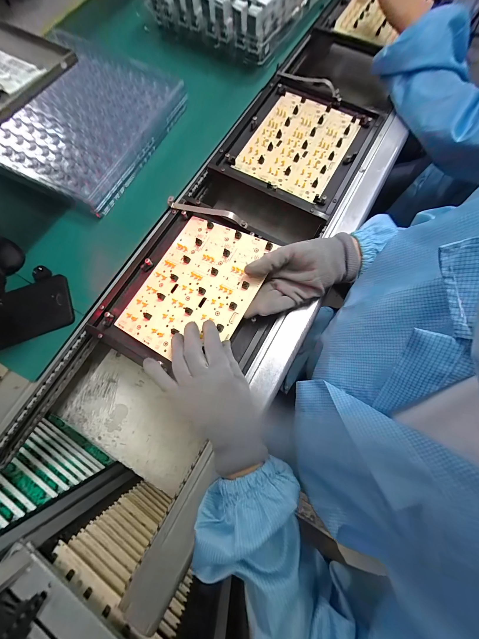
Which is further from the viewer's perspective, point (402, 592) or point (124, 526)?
point (124, 526)

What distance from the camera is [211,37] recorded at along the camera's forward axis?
0.429 m

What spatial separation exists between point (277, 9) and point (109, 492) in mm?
932

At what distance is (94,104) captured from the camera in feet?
1.301

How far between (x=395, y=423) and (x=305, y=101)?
56.2cm

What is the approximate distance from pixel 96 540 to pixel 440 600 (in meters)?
0.483

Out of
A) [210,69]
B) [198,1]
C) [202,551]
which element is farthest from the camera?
[210,69]

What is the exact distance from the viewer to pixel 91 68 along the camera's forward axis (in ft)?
1.369

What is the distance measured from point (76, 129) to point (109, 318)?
325 millimetres

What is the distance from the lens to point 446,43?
1.288ft

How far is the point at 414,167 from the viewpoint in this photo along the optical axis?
0.646 metres

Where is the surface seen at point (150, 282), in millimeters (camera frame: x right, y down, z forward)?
(-137, -57, 362)

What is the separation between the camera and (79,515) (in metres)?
0.381

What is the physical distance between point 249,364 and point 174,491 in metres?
0.251

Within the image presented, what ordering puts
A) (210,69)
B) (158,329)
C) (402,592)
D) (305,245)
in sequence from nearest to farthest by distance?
1. (402,592)
2. (305,245)
3. (158,329)
4. (210,69)

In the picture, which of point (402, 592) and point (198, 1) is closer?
point (402, 592)

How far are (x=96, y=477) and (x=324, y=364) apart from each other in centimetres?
58.9

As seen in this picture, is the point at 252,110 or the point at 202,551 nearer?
the point at 202,551

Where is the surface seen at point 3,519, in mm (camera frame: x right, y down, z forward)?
(-369, 312, 366)

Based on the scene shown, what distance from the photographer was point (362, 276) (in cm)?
27.2

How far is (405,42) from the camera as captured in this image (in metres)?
0.402

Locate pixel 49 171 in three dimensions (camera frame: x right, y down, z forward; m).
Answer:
(-0.299, -0.232, 0.369)

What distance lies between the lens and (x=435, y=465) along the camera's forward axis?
169 mm
